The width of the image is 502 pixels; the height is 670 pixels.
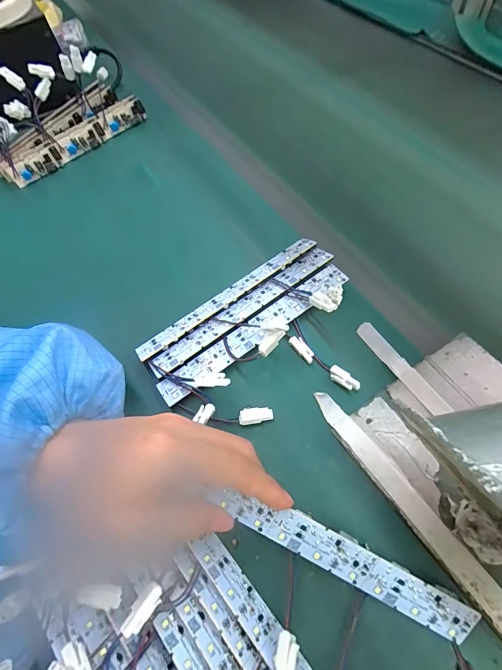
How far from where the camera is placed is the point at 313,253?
343 mm

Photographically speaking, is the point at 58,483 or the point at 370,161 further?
the point at 370,161

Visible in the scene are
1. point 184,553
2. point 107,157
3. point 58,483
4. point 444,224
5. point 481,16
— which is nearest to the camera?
point 58,483

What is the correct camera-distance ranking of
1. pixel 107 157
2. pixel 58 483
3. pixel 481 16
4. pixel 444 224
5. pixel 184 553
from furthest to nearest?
pixel 481 16 > pixel 107 157 > pixel 444 224 > pixel 184 553 > pixel 58 483

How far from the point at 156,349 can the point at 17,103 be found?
1.123 feet

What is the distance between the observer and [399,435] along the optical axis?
26.7 cm

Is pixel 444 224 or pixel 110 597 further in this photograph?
pixel 444 224

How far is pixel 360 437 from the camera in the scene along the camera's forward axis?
26.7 centimetres

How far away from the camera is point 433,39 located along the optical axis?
21.01 inches

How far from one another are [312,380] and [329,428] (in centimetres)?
4.1

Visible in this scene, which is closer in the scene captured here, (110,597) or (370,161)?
(110,597)

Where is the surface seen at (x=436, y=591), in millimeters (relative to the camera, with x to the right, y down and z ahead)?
(109, 150, 209)

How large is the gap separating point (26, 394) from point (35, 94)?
1.371 feet

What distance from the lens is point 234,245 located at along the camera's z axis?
66.8cm

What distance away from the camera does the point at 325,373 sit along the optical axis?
29.7 cm

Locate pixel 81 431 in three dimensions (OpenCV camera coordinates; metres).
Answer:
(-0.103, 0.059, 0.218)

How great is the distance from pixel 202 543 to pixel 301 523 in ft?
0.229

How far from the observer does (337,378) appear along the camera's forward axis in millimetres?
285

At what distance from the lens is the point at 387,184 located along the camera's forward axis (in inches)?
17.18

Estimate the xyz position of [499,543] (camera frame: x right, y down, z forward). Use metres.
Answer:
(0.150, 0.125, 0.215)

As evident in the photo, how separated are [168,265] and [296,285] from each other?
41.7 cm

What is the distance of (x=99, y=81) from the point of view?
0.470 m

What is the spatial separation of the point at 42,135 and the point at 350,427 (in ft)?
1.658
